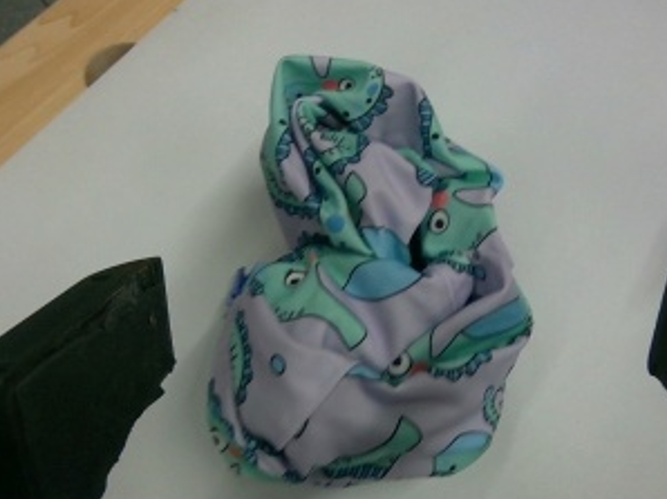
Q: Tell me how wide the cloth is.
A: 9.5 cm
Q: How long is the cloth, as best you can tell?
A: 14.9 cm
